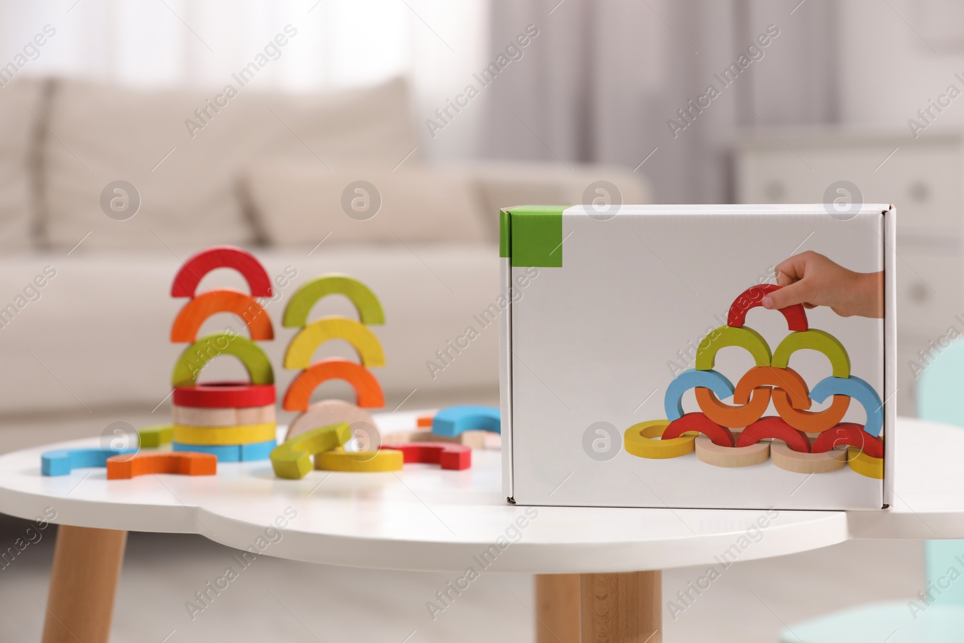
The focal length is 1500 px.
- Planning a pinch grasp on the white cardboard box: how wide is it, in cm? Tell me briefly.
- It's about 25.3 cm across.
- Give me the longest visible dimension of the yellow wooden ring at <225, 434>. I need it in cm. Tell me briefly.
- 7.7 cm, roughly.
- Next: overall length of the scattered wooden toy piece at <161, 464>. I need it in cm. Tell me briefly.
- About 8.0 cm.
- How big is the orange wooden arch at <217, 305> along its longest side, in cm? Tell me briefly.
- Maybe 7.1 cm.
